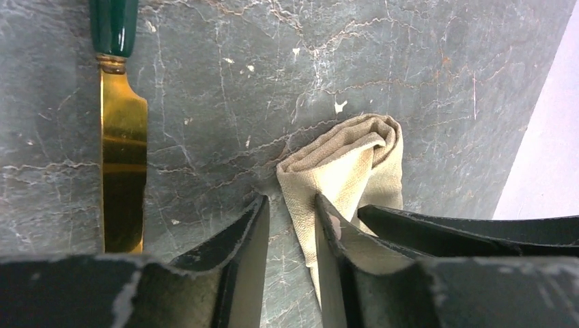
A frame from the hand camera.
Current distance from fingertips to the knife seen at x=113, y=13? 0.103 m
